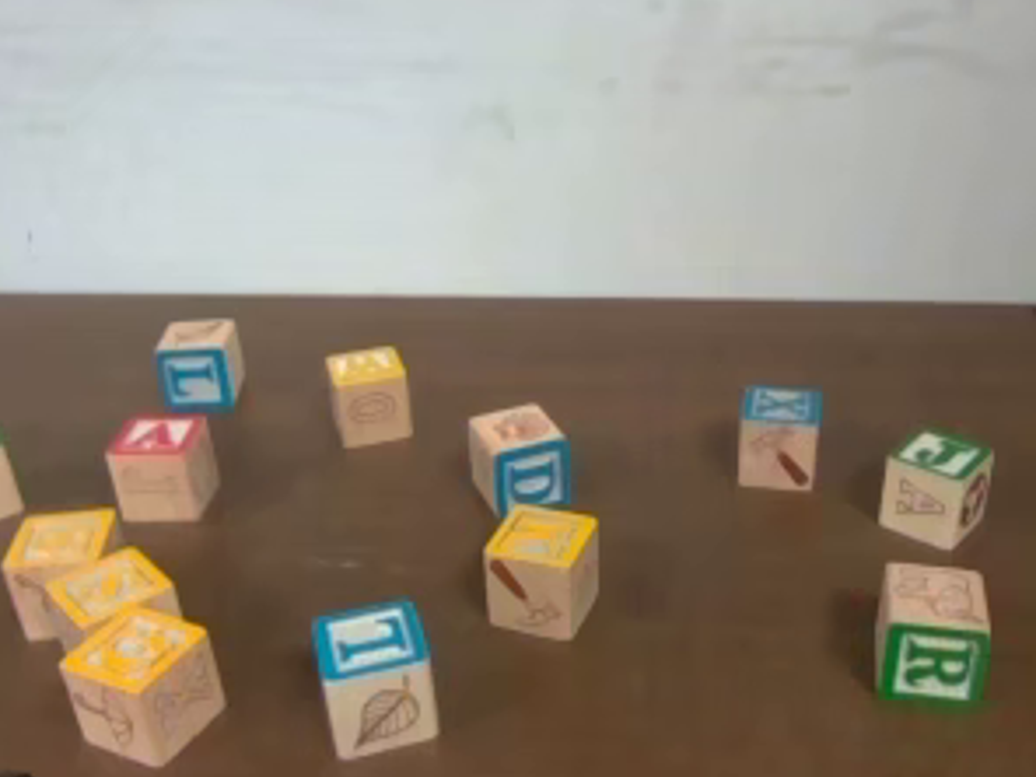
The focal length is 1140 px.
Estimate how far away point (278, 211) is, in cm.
61.5
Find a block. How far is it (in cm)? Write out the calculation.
Pixel: (141, 673)
Endpoints: (82, 733), (209, 640)
Apparent size = √((209 − 82)² + (733 − 640)²) = 157 px
Actual size ≈ 4.7 cm
Distance from the camera = focal length × actual size / apparent size = 1140 × 4.7 / 157 = 34.1 cm
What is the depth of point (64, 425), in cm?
50.9
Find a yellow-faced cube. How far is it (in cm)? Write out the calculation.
Pixel: (61, 540)
Endpoints: (15, 612), (85, 511)
Apparent size = √((85 − 15)² + (612 − 511)²) = 123 px
Actual size ≈ 3.9 cm
Distance from the camera = focal length × actual size / apparent size = 1140 × 3.9 / 123 = 36.1 cm
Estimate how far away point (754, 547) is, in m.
0.423
